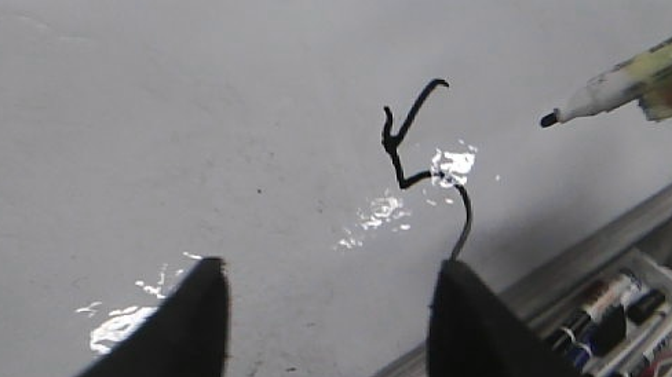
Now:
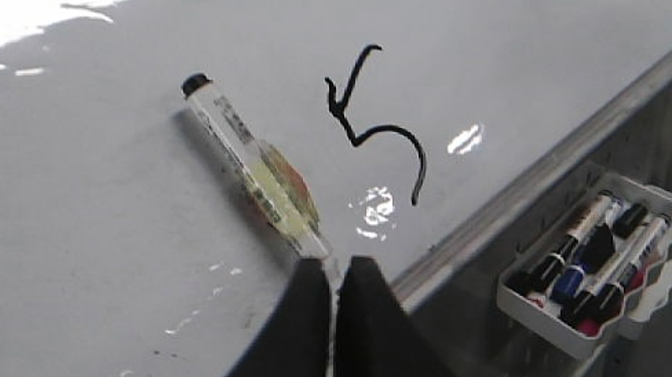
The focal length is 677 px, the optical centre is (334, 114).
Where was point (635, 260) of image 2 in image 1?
[648, 352]
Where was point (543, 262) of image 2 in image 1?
[552, 333]
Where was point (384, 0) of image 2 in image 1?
[461, 32]
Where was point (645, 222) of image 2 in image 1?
[662, 311]
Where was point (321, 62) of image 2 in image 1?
[382, 88]
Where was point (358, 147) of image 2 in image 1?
[405, 190]
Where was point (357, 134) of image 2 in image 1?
[406, 175]
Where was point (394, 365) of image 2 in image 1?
on the gripper
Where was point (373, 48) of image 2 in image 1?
[440, 83]
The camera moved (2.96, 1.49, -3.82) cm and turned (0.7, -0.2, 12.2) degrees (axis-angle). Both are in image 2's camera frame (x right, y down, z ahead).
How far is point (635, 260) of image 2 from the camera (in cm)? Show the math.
In image 1: (648, 352)
Lens distortion: small
Without the rotation = (648, 352) rotated by (-0.7, 0.2, -12.2) degrees = (696, 289)
Shift in x = 696 − 635 = 61 px
Pixels from centre = 696 − 334 = 362 px
Depth = (focal length × move right − pixels from centre × move ahead) / shift = (677 × 2.96 − 362 × (-3.82)) / 61 = (2003.92 − (-1382.84)) / 61 = 3386.76 / 61 = 55.5 cm
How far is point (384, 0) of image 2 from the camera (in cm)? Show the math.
In image 1: (461, 32)
Lens distortion: small
Without the rotation = (461, 32) rotated by (-0.7, 0.2, -12.2) degrees = (444, 15)
Shift in x = 444 − 384 = 60 px
Pixels from centre = 444 − 334 = 110 px
Depth = (focal length × move right − pixels from centre × move ahead) / shift = (677 × 2.96 − 110 × (-3.82)) / 60 = (2003.92 − (-420.2)) / 60 = 2424.12 / 60 = 40.4 cm
